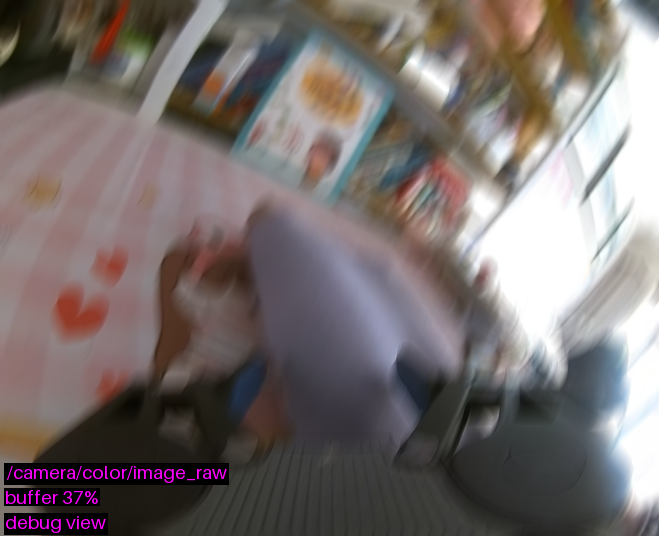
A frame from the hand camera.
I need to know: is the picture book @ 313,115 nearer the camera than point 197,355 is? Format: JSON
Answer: {"answer": false}
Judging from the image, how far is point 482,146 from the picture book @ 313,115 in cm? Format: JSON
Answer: {"answer_cm": 44.3}
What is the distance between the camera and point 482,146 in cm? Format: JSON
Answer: {"answer_cm": 66.3}
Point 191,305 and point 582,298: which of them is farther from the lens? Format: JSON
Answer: {"answer": "point 582,298"}
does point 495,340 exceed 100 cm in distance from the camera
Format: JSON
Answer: {"answer": false}
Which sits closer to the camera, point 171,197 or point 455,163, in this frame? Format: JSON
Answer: {"answer": "point 171,197"}
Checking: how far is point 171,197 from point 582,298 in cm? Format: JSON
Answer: {"answer_cm": 397.7}
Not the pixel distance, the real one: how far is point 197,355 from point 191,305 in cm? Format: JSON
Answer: {"answer_cm": 4.1}
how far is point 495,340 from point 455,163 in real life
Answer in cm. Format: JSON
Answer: {"answer_cm": 51.0}
